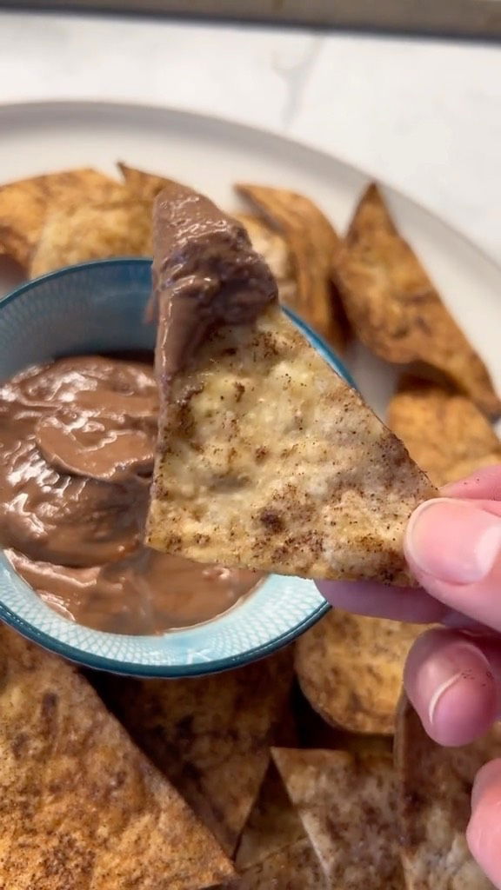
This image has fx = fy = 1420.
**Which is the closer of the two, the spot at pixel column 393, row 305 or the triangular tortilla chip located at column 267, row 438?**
triangular tortilla chip located at column 267, row 438

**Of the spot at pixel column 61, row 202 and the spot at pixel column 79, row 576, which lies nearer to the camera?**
spot at pixel column 79, row 576

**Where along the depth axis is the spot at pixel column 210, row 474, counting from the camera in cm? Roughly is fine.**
23

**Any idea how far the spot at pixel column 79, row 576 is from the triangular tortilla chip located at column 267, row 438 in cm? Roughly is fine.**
7

